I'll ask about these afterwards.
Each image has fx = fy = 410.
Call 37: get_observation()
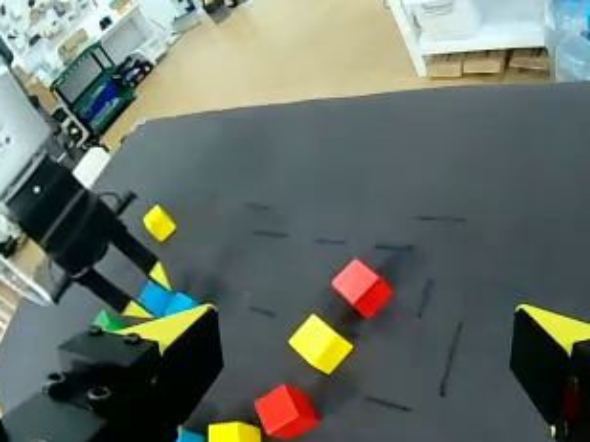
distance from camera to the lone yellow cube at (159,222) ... 0.5m
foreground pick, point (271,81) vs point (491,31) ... Point (491,31)
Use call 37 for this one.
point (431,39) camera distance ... 1.5m
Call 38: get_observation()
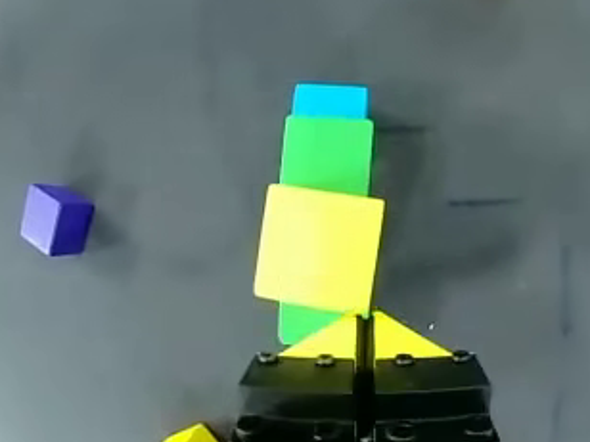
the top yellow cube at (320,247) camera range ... 0.1m
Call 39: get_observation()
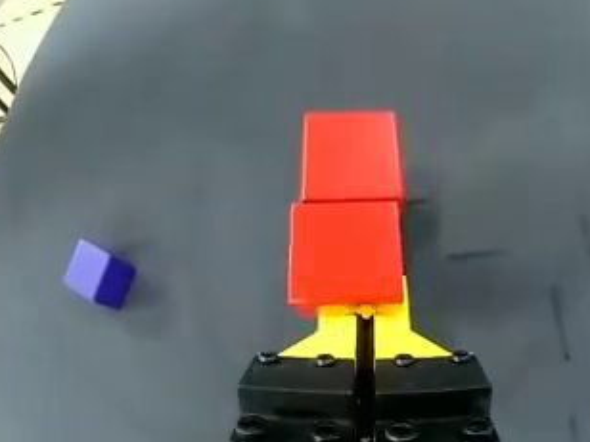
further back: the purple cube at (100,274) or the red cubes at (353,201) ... The purple cube
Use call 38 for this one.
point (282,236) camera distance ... 0.1m
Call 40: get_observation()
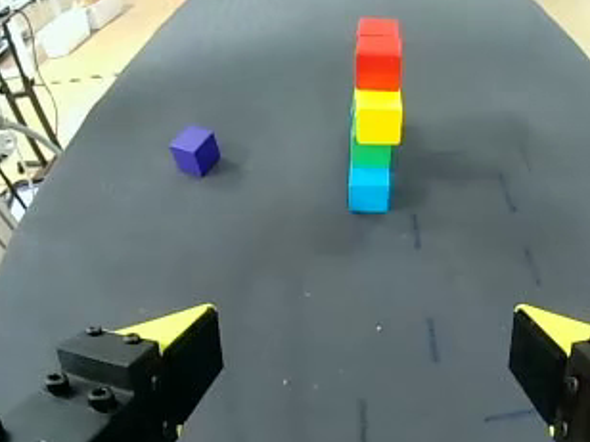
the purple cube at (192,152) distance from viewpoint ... 0.3m
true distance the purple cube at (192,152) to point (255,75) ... 0.2m
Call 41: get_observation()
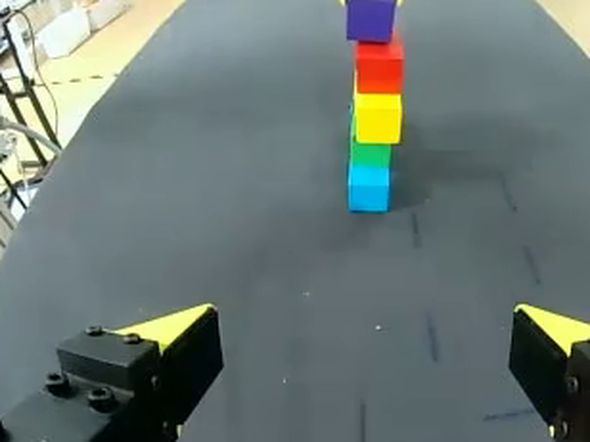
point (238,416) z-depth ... 0.2m
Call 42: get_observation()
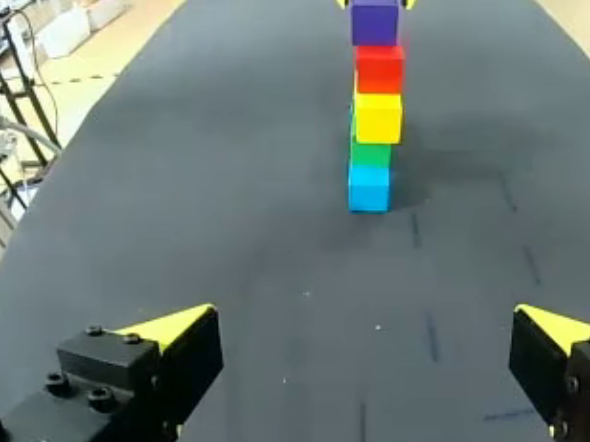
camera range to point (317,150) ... 0.4m
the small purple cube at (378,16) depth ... 0.2m
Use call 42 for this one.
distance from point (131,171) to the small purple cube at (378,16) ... 0.3m
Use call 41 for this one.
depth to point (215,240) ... 0.3m
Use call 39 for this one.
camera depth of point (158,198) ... 0.3m
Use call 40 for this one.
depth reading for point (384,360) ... 0.2m
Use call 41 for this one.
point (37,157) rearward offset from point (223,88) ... 1.2m
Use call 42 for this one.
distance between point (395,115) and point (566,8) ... 3.4m
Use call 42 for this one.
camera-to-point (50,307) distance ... 0.3m
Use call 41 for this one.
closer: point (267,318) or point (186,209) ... Point (267,318)
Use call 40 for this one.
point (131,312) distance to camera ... 0.3m
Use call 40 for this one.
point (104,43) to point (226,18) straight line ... 2.6m
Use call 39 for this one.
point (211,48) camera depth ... 0.3m
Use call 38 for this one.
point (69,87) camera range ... 0.2m
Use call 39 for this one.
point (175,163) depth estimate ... 0.3m
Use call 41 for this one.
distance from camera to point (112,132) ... 0.4m
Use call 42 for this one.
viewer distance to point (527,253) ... 0.3m
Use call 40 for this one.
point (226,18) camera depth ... 0.6m
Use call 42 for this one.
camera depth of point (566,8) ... 2.4m
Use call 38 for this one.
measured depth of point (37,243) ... 0.2m
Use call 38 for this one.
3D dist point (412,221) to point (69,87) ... 0.2m
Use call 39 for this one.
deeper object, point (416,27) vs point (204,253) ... Point (416,27)
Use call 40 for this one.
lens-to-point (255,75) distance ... 0.5m
